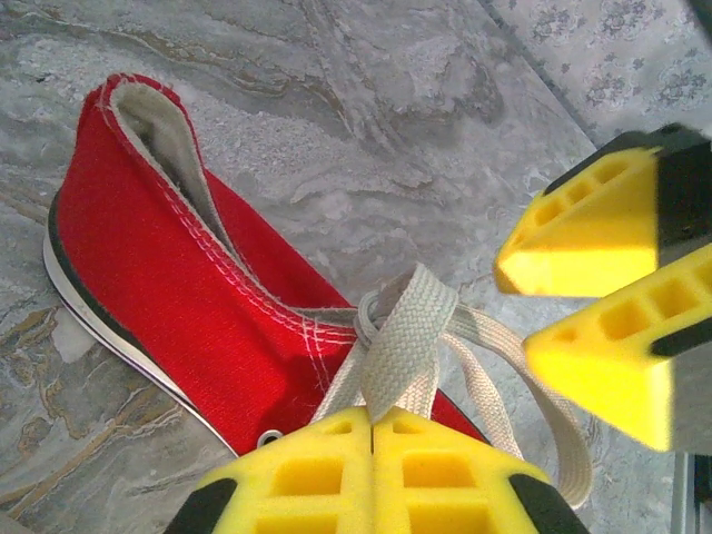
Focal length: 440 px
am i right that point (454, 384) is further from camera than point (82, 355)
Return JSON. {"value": true}
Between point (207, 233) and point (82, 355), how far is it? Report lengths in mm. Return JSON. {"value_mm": 67}
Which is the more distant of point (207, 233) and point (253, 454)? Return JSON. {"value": "point (207, 233)"}
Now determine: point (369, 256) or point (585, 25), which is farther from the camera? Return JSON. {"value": "point (585, 25)"}
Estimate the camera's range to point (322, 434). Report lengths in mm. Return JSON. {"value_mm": 78}
